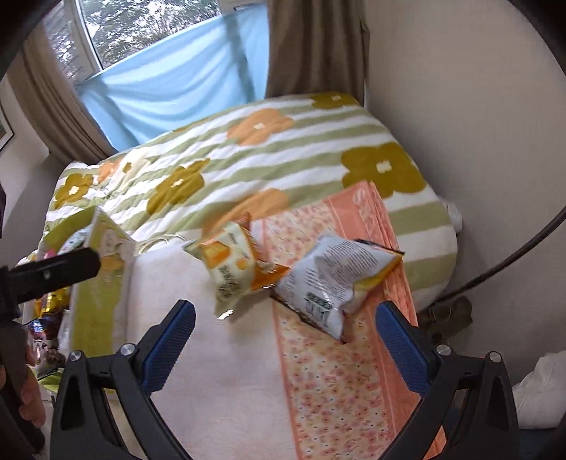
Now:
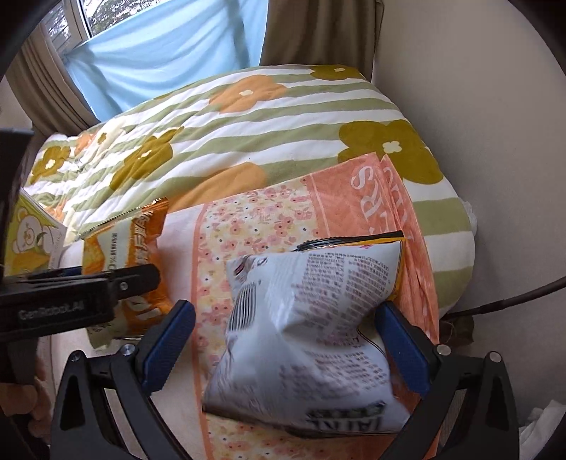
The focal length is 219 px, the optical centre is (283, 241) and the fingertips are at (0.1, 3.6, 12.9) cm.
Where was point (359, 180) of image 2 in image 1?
[358, 199]
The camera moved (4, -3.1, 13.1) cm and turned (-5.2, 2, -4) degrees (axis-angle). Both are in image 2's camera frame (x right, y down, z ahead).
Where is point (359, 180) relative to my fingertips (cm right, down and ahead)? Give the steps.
Match in image 1: (358, 199)
Lens distortion: small
Corrected for the turn = (358, 199) rotated by (5.2, -2, 4) degrees = (354, 184)
Shift in x = 354 - 359 = -5 px, too small to triangulate
Estimated depth ≈ 18.0 cm
Right of the camera ≈ 6.8 cm
Down from the camera ≈ -5.4 cm
From the fingertips = (right, down, depth) - fingertips = (6.8, -5.4, 18.0) - (0.1, 3.6, 12.9) = (6.7, -9.0, 5.1) cm
Would the fingertips close on that exact spot? no
